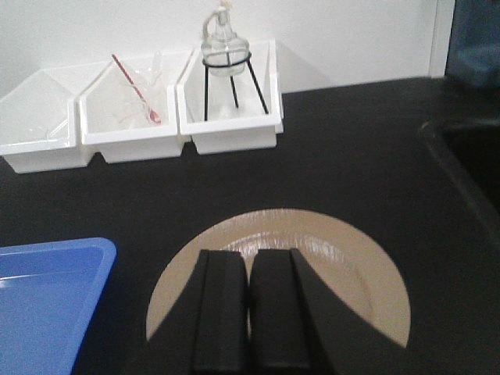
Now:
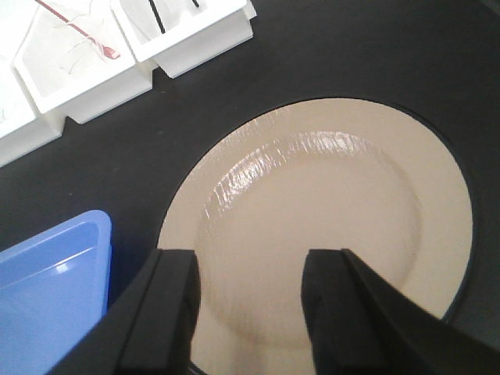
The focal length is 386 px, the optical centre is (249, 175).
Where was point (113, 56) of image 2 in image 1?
[155, 120]
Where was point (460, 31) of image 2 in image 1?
[432, 200]
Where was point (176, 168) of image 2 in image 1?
[181, 227]
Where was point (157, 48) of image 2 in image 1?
[198, 130]
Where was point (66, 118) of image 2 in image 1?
[96, 154]
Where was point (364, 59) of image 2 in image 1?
[357, 195]
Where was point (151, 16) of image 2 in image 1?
[201, 104]
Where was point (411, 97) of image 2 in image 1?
[385, 235]
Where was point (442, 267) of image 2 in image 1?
hidden
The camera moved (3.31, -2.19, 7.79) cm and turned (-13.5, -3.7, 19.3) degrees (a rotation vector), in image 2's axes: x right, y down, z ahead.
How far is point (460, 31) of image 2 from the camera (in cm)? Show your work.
In image 1: (432, 200)
Lens distortion: small
With the camera's turn undone = (432, 200) rotated by (13.5, 3.7, -19.3) degrees = (452, 38)
Disparity in x = 452 − 460 = -8 px, too small to triangulate
Depth ≈ 35.7 cm
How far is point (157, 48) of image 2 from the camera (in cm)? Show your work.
In image 1: (198, 130)
Lens distortion: small
With the camera's turn undone = (198, 130) rotated by (13.5, 3.7, -19.3) degrees = (193, 52)
Disparity in x = 193 − 157 = 36 px
Pixels from centre = 193 − 249 = -56 px
Depth = (focal length × move right − pixels from centre × move ahead) ÷ disparity = (386 × 3.31 − (-56) × 7.79) ÷ 36 = (1277.66 − (-436.24)) ÷ 36 = 1713.9 ÷ 36 = 47.6 cm
